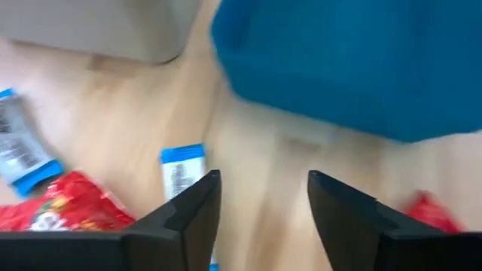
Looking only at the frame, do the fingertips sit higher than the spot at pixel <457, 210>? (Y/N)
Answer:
Y
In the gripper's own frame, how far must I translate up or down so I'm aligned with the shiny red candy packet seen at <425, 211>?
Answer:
down: 5.0 centimeters
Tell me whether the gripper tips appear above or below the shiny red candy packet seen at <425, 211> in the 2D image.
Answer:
above
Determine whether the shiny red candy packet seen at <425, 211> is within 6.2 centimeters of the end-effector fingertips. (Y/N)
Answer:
N
